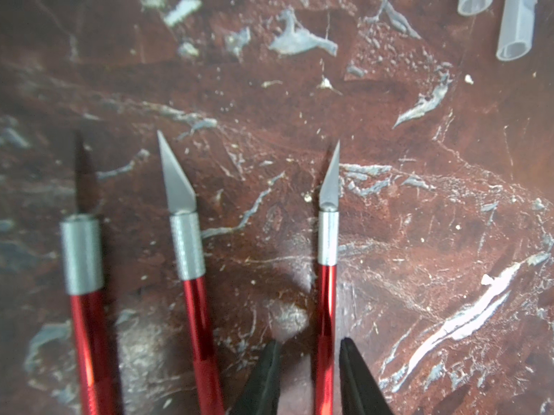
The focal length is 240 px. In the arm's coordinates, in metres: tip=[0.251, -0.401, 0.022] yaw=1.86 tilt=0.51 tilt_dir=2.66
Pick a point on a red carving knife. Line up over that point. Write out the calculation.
Red carving knife: pixel (184, 223)
Where the gripper would land: (302, 338)
Gap right in the picture ≈ -0.041 m
Gap up in the picture ≈ 0.050 m
Picture right, in the arm's axes = (cos(yaw), sin(yaw)) = (cos(1.86), sin(1.86)) = (-0.285, 0.958)
Picture up, in the arm's axes = (-sin(yaw), cos(yaw)) = (-0.958, -0.285)
Move = gap right × picture right + gap up × picture up = -0.041 × (-0.285, 0.958) + 0.050 × (-0.958, -0.285) = (-0.036, -0.054) m
Goal = tip + move = (0.251, -0.401) + (-0.036, -0.054) = (0.215, -0.455) m
Length of the move = √((-0.036)² + (-0.054)²) = 0.065 m
Lined up before moving (within 0.02 m)? 0.065 ≥ 0.02, so no
